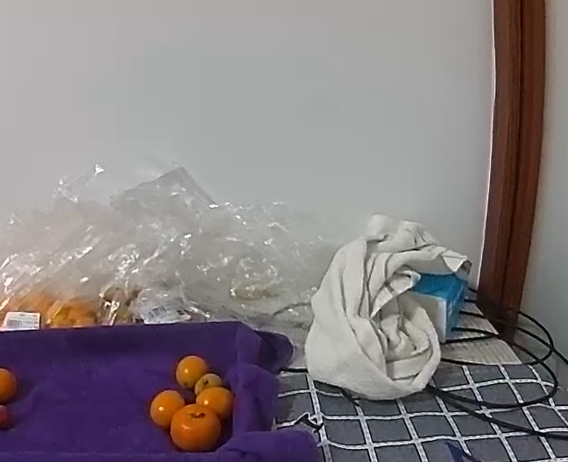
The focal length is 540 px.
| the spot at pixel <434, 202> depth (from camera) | 73.2cm |
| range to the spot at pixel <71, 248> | 64.0cm |
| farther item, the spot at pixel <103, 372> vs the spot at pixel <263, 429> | the spot at pixel <103, 372> |
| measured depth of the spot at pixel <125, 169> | 66.3cm |
